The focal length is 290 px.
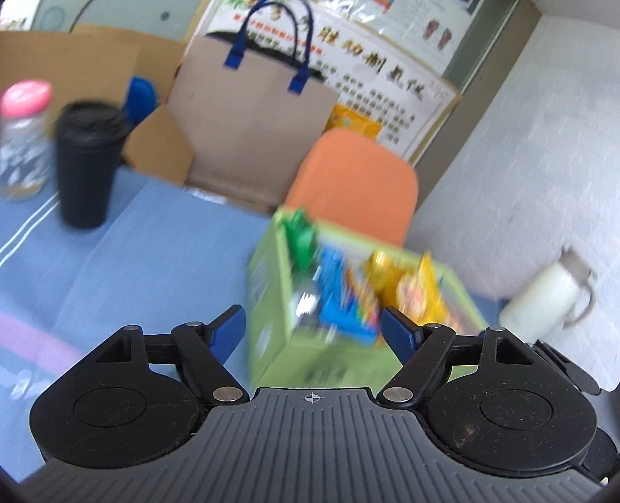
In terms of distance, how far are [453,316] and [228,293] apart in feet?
0.991

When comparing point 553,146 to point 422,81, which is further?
point 422,81

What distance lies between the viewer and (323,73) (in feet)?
2.789

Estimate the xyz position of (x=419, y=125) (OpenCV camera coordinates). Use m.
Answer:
(0.390, -0.455, 0.994)

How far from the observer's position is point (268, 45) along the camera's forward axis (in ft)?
2.491

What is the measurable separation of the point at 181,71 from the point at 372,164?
1.796 ft

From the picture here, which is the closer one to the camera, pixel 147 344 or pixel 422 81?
pixel 147 344

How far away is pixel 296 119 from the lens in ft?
2.350

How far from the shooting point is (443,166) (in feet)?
3.611

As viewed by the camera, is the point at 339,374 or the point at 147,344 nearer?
the point at 147,344

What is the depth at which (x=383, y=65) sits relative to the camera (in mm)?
837

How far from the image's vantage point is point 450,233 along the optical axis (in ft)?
3.258

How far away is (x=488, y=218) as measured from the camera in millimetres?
851

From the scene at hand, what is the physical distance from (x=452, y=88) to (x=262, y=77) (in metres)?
0.720

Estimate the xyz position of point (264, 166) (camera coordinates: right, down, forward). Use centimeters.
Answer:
(-14.4, -21.3, 76.3)

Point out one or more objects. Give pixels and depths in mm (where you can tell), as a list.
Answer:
- orange chair (357, 182): 721 mm
- white mug (550, 301): 479 mm
- black cup (87, 162): 192 mm
- light green box (271, 332): 215 mm
- pink-lidded jar (23, 139)
- brown paper bag (248, 124): 685 mm

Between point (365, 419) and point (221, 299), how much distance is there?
0.255m

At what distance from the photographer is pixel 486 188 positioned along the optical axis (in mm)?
889
